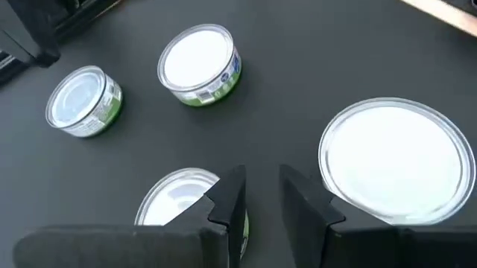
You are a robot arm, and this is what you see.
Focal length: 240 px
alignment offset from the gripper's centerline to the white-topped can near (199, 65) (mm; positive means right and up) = [-51, +40]
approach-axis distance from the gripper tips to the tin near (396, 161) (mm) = 39
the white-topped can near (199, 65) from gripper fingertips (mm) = 165
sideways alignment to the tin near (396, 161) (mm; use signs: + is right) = +87
